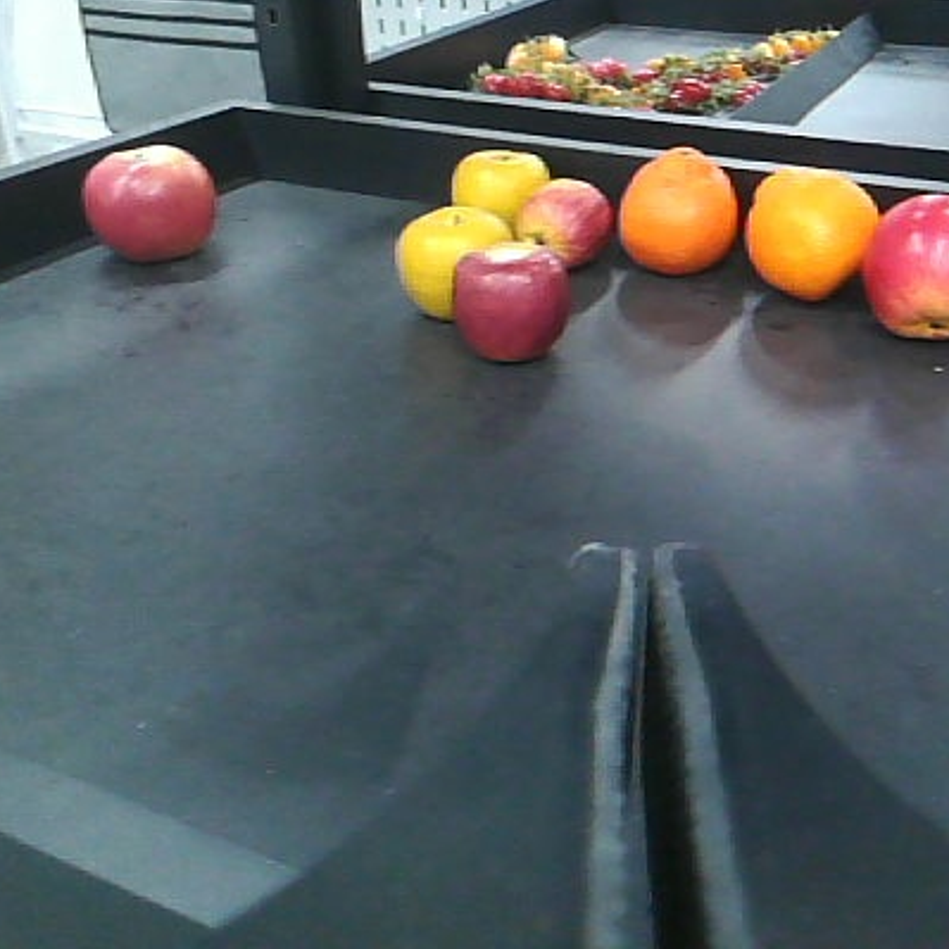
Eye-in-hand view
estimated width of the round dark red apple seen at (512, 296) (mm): 74
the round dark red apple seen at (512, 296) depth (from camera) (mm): 753
